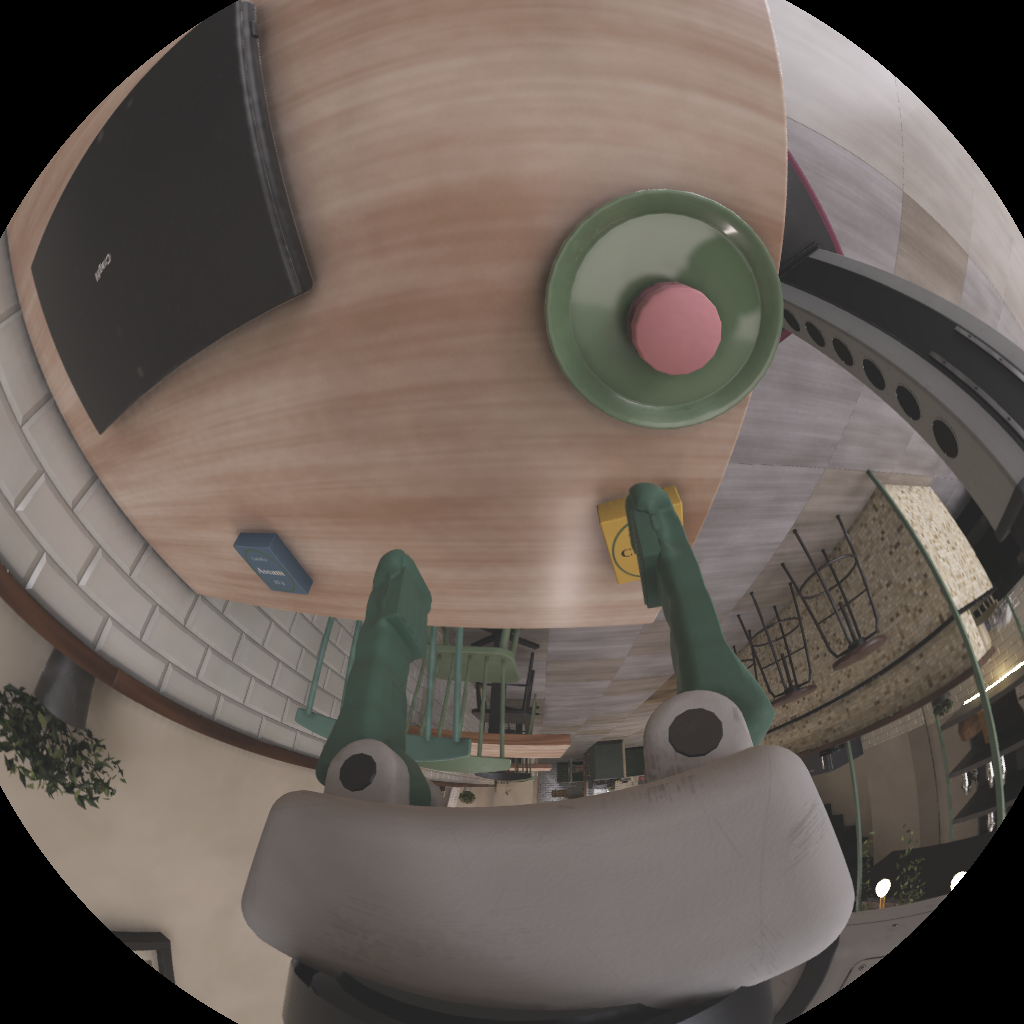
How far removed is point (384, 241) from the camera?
0.128 meters

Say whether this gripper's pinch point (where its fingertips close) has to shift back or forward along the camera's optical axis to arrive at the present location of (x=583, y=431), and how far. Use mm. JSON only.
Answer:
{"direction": "forward", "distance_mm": 72}

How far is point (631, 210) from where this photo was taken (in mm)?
105

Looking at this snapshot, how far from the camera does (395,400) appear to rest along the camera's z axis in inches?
7.69

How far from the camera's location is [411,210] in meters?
0.117

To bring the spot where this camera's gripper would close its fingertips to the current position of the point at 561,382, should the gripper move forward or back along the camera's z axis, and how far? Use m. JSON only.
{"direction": "forward", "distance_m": 0.050}

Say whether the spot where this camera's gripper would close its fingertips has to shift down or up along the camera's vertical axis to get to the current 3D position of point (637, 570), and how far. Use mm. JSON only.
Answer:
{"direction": "down", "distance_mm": 33}

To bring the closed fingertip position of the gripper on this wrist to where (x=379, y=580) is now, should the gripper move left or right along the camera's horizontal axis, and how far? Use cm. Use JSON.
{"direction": "left", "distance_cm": 5.4}

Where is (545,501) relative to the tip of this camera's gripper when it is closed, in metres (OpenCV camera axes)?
(0.020, -0.023, 0.116)

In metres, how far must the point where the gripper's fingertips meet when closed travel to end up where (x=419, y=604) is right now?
0.044

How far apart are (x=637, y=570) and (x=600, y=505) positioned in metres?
0.072

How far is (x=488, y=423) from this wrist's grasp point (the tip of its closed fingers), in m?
0.100

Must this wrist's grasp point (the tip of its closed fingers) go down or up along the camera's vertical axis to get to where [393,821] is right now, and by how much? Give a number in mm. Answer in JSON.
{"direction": "down", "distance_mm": 28}

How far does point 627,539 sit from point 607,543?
0.050 feet

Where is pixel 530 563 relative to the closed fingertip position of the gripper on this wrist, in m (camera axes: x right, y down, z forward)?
(0.013, 0.030, 0.170)

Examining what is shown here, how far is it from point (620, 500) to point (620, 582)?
0.275ft

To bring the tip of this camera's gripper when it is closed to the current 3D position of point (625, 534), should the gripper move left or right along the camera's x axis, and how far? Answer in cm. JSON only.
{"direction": "right", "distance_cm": 7.8}

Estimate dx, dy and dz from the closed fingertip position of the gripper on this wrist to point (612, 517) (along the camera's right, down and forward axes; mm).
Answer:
(66, -11, 100)

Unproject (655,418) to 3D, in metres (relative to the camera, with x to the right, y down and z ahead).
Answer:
(0.080, -0.052, 0.180)

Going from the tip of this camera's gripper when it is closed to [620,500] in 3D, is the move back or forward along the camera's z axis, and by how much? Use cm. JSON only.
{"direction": "forward", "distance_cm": 10.7}
